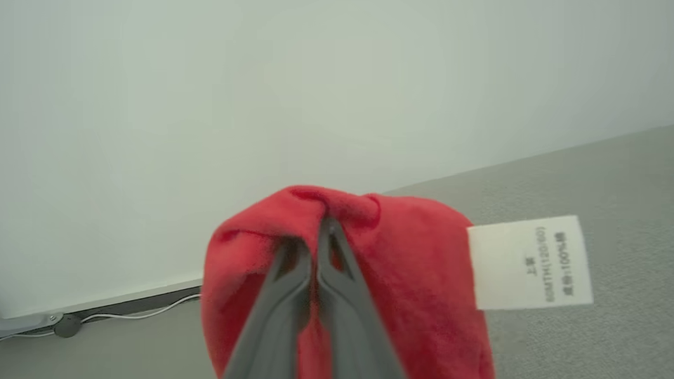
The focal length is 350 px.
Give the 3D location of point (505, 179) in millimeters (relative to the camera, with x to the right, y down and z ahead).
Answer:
(223, -13, 480)

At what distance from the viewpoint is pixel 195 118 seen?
68.7 cm

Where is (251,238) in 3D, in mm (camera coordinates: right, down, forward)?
(-25, 14, 97)

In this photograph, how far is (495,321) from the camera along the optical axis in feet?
0.927

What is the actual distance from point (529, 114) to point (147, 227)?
91.0cm

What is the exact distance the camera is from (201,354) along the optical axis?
71.0 centimetres

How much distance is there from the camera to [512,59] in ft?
2.451

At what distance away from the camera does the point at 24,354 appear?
764 millimetres

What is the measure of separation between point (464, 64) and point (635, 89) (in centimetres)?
42.5

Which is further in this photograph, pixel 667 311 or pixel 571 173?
pixel 571 173

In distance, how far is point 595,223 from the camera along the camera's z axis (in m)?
0.360

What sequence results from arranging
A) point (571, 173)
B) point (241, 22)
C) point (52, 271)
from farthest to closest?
point (52, 271), point (241, 22), point (571, 173)

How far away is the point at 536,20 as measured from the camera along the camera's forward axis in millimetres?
719

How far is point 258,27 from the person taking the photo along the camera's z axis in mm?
637

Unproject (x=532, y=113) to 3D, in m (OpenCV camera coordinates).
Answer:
(0.433, -0.169, 0.811)

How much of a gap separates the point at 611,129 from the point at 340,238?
1001mm

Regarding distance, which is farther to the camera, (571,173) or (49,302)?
(49,302)

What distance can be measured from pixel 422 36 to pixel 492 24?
14.1 centimetres

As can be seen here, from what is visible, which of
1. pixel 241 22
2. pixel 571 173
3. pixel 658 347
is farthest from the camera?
pixel 241 22

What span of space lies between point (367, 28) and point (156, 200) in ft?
1.894

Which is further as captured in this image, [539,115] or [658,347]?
[539,115]

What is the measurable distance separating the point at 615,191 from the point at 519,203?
0.097 meters

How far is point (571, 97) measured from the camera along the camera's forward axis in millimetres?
809
